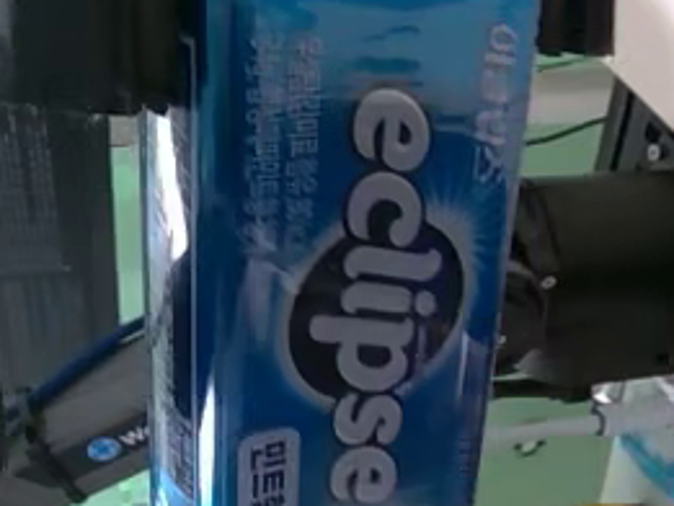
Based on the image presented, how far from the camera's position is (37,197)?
787mm

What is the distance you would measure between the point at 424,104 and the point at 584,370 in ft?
1.215

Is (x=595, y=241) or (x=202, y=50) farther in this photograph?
(x=595, y=241)

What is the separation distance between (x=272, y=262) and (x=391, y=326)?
16 mm

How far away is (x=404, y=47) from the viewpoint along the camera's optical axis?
97mm

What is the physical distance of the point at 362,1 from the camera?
94mm

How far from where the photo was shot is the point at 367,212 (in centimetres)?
10.2

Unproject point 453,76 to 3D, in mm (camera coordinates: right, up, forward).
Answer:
(12, 17, 100)

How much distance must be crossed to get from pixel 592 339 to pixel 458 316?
34.0 cm

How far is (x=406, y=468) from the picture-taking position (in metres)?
0.116

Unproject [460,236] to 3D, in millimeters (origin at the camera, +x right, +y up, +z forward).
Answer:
(13, 2, 107)

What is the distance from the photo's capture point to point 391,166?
0.101 meters

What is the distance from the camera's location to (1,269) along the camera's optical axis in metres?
0.825

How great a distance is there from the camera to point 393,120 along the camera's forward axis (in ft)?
0.325

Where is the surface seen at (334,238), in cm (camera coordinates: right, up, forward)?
(0.0, 0.1, 10.1)

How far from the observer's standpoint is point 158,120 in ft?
0.330

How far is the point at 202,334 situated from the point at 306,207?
0.64 inches

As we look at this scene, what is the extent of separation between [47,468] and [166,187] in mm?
362
